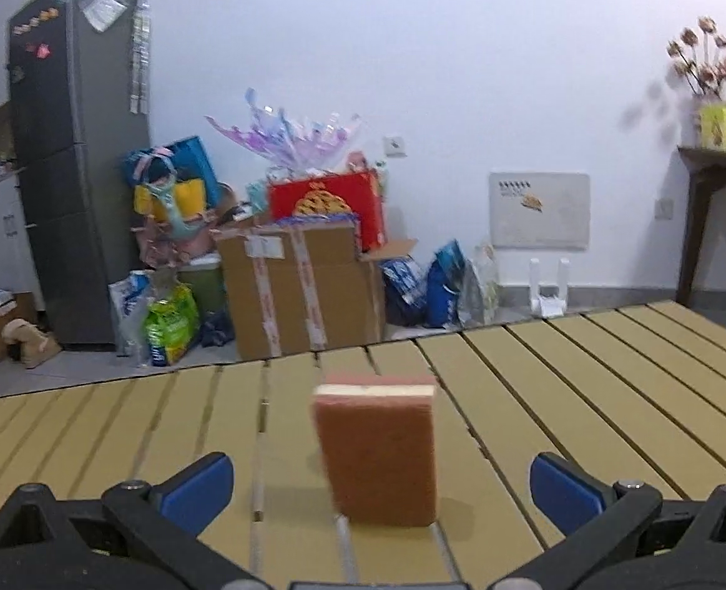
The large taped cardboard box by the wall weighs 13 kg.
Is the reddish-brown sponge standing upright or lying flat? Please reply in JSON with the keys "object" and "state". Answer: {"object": "reddish-brown sponge", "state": "upright"}
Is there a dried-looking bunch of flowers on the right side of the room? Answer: Yes, there is a bunch of dried-looking flowers at the upper right.
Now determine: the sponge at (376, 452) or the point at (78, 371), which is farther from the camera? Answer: The point at (78, 371).
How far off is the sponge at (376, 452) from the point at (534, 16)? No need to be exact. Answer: 2.0 m.
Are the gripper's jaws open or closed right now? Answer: The gripper is open.
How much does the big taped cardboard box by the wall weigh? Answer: The big taped cardboard box weighs 13 kg.
